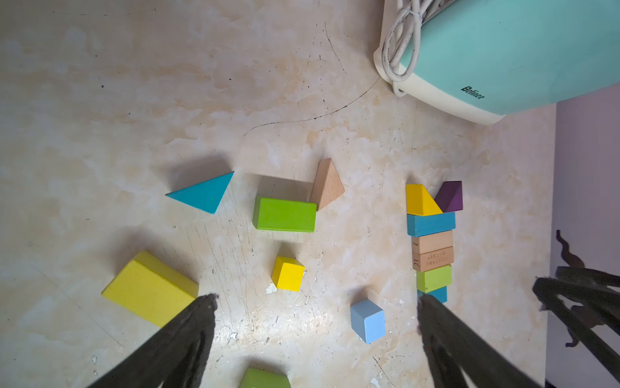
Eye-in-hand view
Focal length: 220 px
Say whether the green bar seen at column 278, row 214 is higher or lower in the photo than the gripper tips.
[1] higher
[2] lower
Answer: 1
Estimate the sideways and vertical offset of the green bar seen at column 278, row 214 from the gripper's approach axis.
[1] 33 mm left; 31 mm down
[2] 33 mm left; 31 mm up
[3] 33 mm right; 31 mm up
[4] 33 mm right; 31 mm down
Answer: 1
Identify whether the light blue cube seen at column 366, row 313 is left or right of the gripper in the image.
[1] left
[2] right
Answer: 2
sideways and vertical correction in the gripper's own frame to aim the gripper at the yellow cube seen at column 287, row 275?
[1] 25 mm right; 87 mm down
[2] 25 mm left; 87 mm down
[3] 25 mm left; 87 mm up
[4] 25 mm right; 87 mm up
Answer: 2
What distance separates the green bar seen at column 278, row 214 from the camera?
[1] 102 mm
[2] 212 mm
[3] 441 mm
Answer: 2
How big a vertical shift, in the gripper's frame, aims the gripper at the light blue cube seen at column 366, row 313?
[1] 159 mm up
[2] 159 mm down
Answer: 2
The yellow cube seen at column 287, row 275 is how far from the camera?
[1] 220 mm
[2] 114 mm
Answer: 1
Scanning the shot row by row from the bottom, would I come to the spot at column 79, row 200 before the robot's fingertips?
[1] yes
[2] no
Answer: 2
